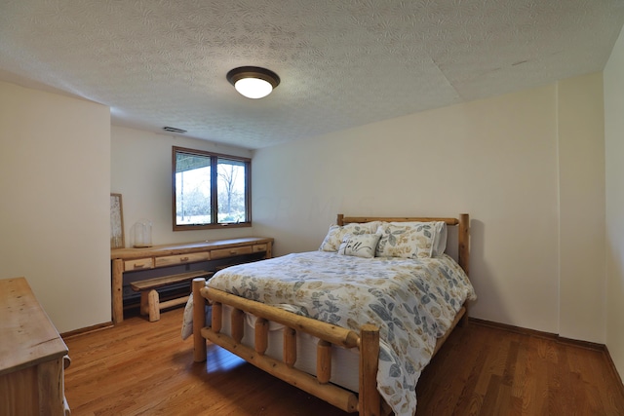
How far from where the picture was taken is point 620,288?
6.00ft

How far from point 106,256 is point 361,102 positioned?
2979 mm

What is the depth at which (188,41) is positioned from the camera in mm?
1722

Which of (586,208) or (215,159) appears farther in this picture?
(215,159)

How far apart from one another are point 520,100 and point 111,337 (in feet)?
14.2

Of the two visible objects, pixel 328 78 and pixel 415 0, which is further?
pixel 328 78

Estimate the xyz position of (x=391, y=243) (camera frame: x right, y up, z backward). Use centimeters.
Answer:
(78, -34, -274)

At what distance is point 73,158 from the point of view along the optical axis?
103 inches

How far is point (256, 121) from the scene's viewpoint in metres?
3.29

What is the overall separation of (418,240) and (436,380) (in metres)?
1.16

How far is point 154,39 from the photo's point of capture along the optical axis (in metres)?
1.70

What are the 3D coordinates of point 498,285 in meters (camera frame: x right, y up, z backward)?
(1.77, -0.74, -2.64)

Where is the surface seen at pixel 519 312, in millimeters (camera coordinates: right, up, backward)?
(1895, -954, -2557)

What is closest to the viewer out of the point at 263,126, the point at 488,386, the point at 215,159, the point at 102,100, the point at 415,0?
the point at 415,0

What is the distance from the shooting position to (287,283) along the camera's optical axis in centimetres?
177

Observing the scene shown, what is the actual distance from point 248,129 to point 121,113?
136 cm

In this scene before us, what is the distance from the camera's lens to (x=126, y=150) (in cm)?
347

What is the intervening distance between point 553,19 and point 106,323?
4.25 metres

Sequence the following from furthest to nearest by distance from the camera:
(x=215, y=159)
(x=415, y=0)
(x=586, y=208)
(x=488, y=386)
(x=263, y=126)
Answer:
(x=215, y=159), (x=263, y=126), (x=586, y=208), (x=488, y=386), (x=415, y=0)

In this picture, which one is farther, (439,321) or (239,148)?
(239,148)

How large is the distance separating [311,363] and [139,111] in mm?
2930

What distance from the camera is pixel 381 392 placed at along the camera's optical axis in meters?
1.21

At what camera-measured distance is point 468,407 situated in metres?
1.61
